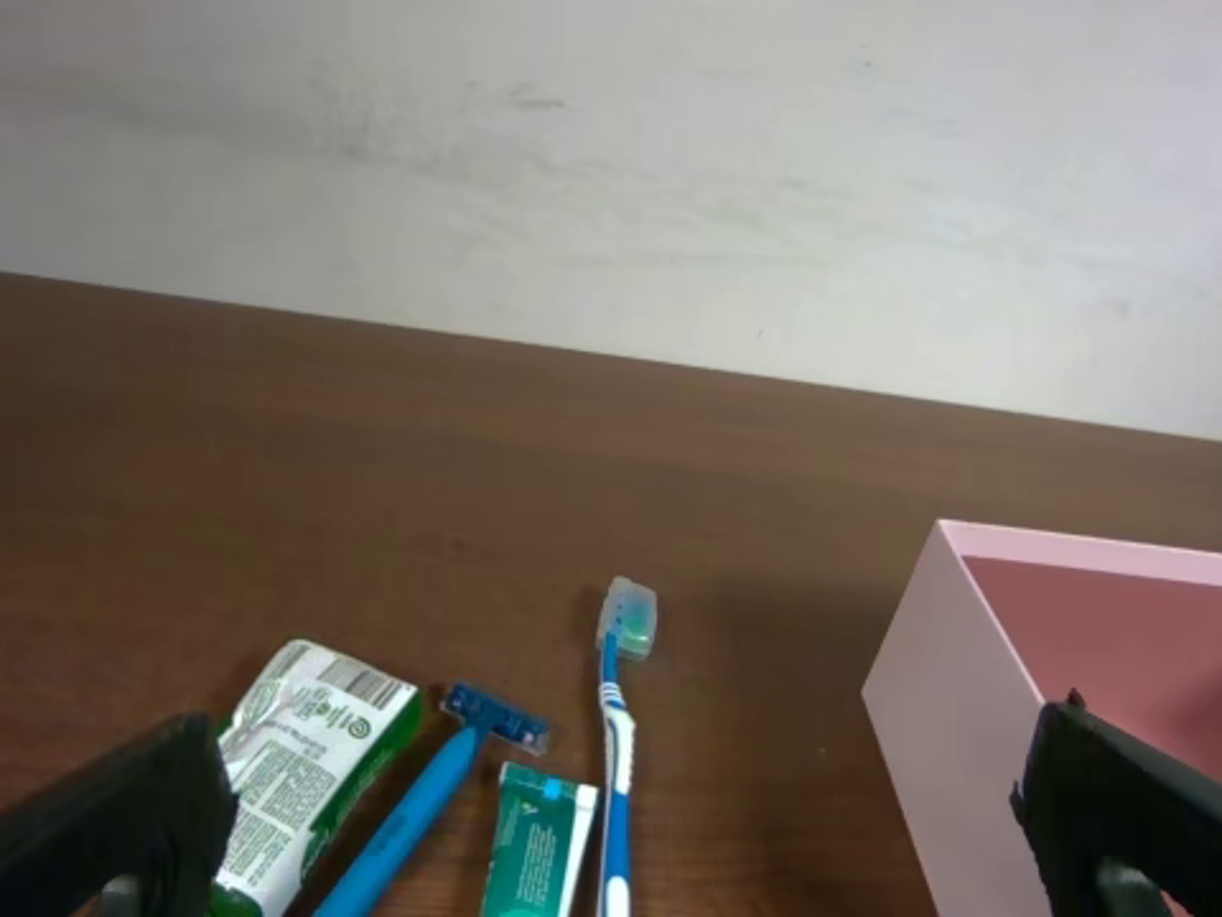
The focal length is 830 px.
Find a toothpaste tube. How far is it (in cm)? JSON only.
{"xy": [548, 806], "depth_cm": 27.1}
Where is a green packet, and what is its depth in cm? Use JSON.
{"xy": [329, 714], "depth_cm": 26.2}
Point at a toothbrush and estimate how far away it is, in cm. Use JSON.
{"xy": [627, 620], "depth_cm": 35.4}
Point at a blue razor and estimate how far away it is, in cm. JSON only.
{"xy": [492, 717], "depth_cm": 30.0}
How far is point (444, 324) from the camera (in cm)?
61.9
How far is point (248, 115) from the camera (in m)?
0.541
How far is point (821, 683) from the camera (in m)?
0.359
